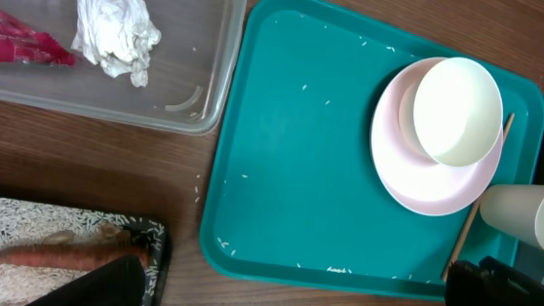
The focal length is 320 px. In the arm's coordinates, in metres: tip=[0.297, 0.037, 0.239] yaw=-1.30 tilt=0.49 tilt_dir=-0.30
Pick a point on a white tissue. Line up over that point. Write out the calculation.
White tissue: pixel (116, 37)
Spot straight below the gripper: (230, 180)
Gap right in the picture ≈ -0.095 m
Gap up in the picture ≈ 0.124 m
Picture right, in the arm's axes = (cos(yaw), sin(yaw)) = (cos(-1.30), sin(-1.30)) = (0.267, -0.964)
Picture up, in the arm's axes = (-sin(yaw), cos(yaw)) = (0.964, 0.267)
Move = gap right * picture right + gap up * picture up = -0.095 * (0.267, -0.964) + 0.124 * (0.964, 0.267) = (0.094, 0.125) m
Target = tip + move = (0.297, 0.037) + (0.094, 0.125) = (0.391, 0.162) m
Length of the move = sqrt(0.094^2 + 0.125^2) = 0.156 m
Lined up to begin with (within 0.02 m)? 0.156 >= 0.02, so no
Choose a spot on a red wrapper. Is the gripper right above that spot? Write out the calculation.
Red wrapper: pixel (19, 45)
Spot straight below the gripper: (230, 180)
Gap right in the picture ≈ -0.167 m
Gap up in the picture ≈ 0.115 m
Picture right, in the arm's axes = (cos(yaw), sin(yaw)) = (cos(-1.30), sin(-1.30)) = (0.267, -0.964)
Picture up, in the arm's axes = (-sin(yaw), cos(yaw)) = (0.964, 0.267)
Move = gap right * picture right + gap up * picture up = -0.167 * (0.267, -0.964) + 0.115 * (0.964, 0.267) = (0.066, 0.192) m
Target = tip + move = (0.297, 0.037) + (0.066, 0.192) = (0.363, 0.229) m
Length of the move = sqrt(0.066^2 + 0.192^2) = 0.203 m
Lined up (within 0.02 m)? 0.203 >= 0.02, so no
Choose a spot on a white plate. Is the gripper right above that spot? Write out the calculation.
White plate: pixel (435, 188)
Spot straight below the gripper: (230, 180)
Gap right in the picture ≈ 0.249 m
Gap up in the picture ≈ -0.015 m
Picture right, in the arm's axes = (cos(yaw), sin(yaw)) = (cos(-1.30), sin(-1.30)) = (0.267, -0.964)
Picture up, in the arm's axes = (-sin(yaw), cos(yaw)) = (0.964, 0.267)
Move = gap right * picture right + gap up * picture up = 0.249 * (0.267, -0.964) + (-0.015) * (0.964, 0.267) = (0.052, -0.244) m
Target = tip + move = (0.297, 0.037) + (0.052, -0.244) = (0.349, -0.207) m
Length of the move = sqrt(0.052^2 + (-0.244)^2) = 0.249 m
Lined up (within 0.02 m)? 0.249 >= 0.02, so no
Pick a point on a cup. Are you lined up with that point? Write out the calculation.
Cup: pixel (536, 212)
Spot straight below the gripper: (230, 180)
Gap right in the picture ≈ 0.315 m
Gap up in the picture ≈ -0.033 m
Picture right, in the arm's axes = (cos(yaw), sin(yaw)) = (cos(-1.30), sin(-1.30)) = (0.267, -0.964)
Picture up, in the arm's axes = (-sin(yaw), cos(yaw)) = (0.964, 0.267)
Move = gap right * picture right + gap up * picture up = 0.315 * (0.267, -0.964) + (-0.033) * (0.964, 0.267) = (0.052, -0.312) m
Target = tip + move = (0.297, 0.037) + (0.052, -0.312) = (0.349, -0.275) m
Length of the move = sqrt(0.052^2 + (-0.312)^2) = 0.316 m
Lined up (within 0.02 m)? 0.316 >= 0.02, so no
